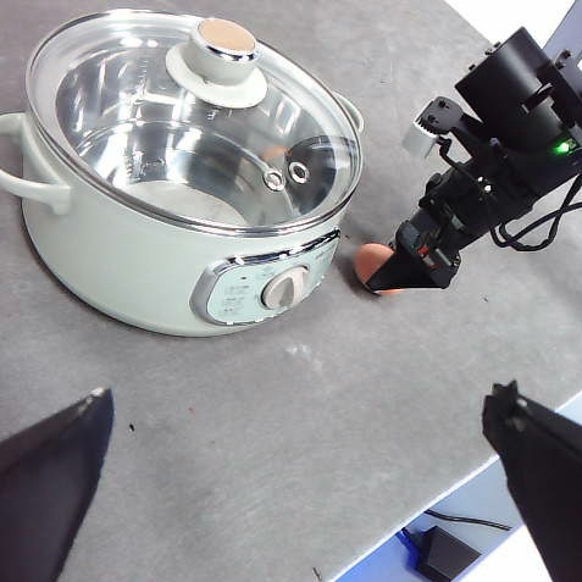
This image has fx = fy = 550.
If I tell the robot to shift its gripper leftward in the camera frame, will that help it reach the egg at column 372, row 255?
(A) yes (B) no
B
If the pot side handle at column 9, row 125 were pushed to the left in the image, would it end up nearer the photo's centre?
(A) no (B) yes
A
Suppose the pot side handle gets bumped rightward in the photo. Does that move it toward the centre?
(A) yes (B) no
A
Reading the camera's view from left to right, is the gripper reached after the egg at column 372, row 255?
(A) no (B) yes
A
Which is nearer to bumping into the bottom border of the picture: the round knob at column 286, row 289 or the lid?
(A) the round knob (B) the lid
A
Which of the lid or the egg at column 372, row 255 survives longer if the picture is cropped upward from its bottom?
(A) the lid (B) the egg
A
